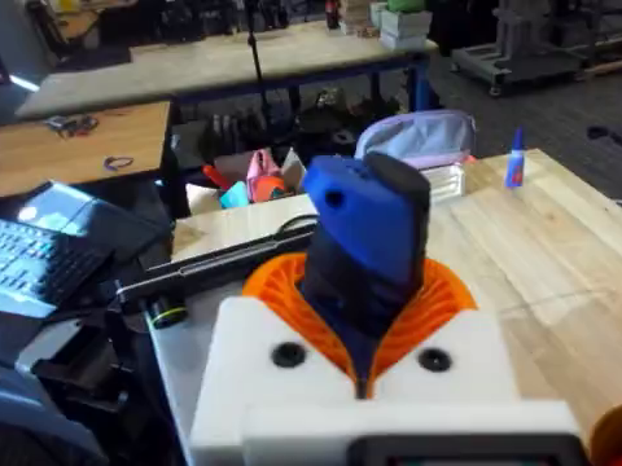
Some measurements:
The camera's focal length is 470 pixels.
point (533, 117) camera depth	121.6 in
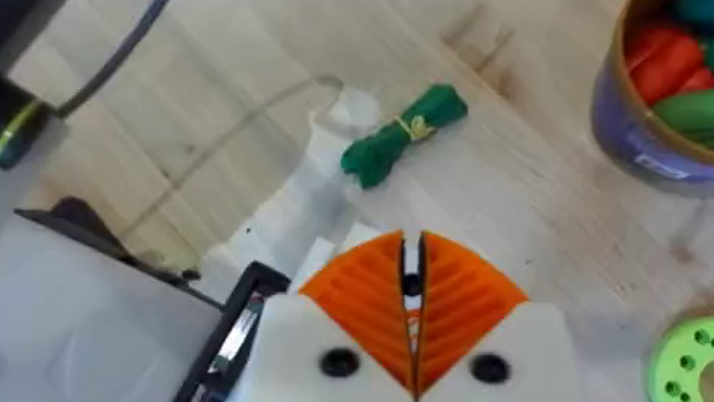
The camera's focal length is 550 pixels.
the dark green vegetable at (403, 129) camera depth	15.7 in
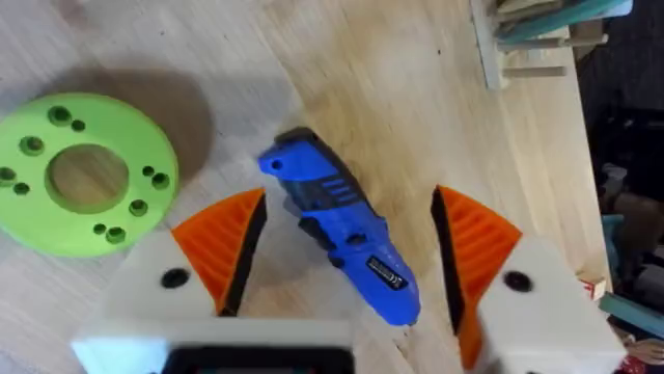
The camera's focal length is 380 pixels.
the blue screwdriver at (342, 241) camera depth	10.4 in
